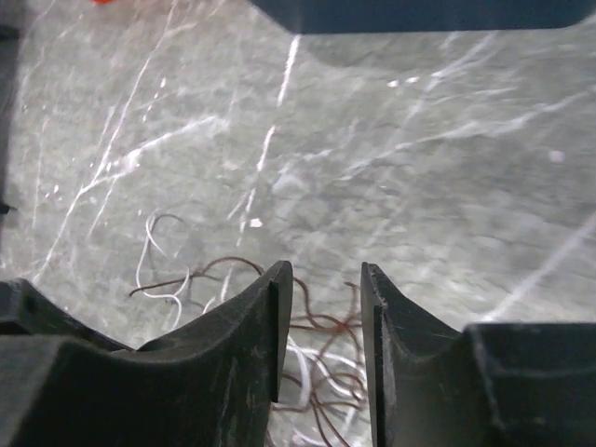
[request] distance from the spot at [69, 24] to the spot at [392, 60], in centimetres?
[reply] About 28.3 centimetres apart.
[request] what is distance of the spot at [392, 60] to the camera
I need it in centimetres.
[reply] It's 22.2 centimetres away.
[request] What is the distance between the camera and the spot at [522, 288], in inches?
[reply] Somewhere near 7.6 inches.
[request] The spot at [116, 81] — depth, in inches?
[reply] I'd estimate 12.9 inches.
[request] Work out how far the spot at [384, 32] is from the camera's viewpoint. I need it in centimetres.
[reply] The depth is 22.2 centimetres.
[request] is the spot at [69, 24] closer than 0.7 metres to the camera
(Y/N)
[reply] Y
